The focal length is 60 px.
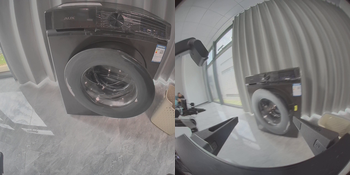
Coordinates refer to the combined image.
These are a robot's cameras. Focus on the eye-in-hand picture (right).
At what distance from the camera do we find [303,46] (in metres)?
0.65

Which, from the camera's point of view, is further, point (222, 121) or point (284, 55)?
point (222, 121)

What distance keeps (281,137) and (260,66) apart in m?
1.15

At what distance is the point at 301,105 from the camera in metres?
0.45

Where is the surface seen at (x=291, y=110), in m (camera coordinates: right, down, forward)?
(0.274, 0.218, 0.509)

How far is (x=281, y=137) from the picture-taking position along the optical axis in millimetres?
625

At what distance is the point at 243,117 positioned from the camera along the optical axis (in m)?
1.26

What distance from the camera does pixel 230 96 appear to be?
2063 mm

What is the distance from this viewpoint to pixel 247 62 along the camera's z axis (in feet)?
3.53

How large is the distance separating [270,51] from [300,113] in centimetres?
98.7

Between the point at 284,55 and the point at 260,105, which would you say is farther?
the point at 284,55

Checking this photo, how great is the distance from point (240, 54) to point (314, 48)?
133.2 centimetres

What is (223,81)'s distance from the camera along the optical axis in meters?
2.02

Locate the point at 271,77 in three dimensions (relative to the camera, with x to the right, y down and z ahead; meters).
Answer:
(0.081, -0.091, 0.530)

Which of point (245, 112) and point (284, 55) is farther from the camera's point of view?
point (245, 112)

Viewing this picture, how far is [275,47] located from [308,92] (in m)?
0.91

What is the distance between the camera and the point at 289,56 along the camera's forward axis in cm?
80.8

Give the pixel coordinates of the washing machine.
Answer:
[274, 97]
